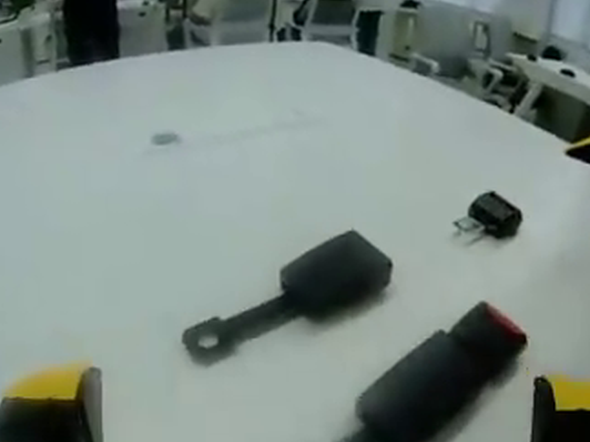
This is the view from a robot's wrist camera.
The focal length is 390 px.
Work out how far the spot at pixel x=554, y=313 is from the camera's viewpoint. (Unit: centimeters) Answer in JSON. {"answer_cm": 27.2}
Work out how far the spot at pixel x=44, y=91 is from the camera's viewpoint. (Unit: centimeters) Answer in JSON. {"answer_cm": 64.9}
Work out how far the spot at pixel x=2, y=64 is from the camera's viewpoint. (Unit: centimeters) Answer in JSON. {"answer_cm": 207.2}
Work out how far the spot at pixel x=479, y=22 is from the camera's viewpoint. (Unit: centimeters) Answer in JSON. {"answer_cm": 264.9}
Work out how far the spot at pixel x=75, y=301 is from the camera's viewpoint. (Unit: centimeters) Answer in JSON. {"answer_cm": 25.2}
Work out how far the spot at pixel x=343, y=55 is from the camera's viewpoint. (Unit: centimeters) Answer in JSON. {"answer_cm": 102.2}
